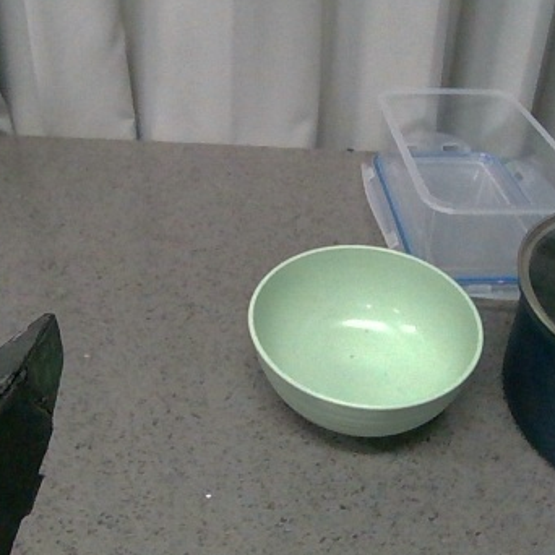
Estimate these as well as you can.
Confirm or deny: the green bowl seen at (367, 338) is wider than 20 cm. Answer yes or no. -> no
